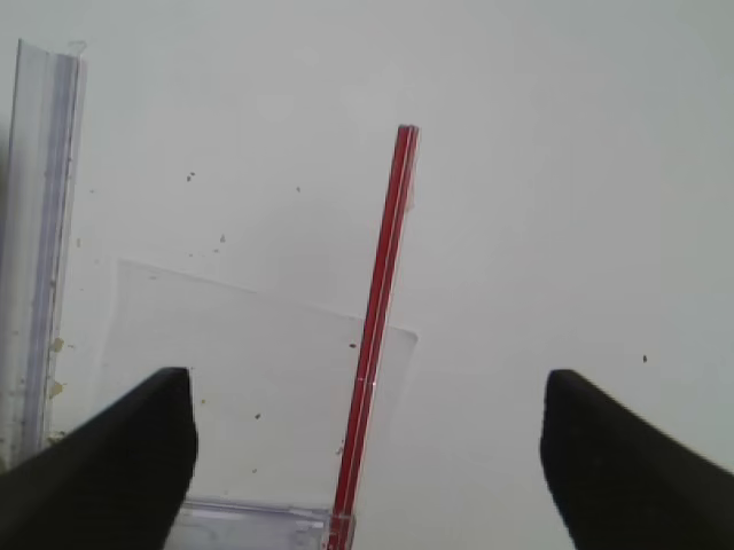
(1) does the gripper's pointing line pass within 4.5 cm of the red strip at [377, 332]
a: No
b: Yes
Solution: a
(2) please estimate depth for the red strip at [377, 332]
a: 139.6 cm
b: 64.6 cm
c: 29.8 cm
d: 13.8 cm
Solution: c
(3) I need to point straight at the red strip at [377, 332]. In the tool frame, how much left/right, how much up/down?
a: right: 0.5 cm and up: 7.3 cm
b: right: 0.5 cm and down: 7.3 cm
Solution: b
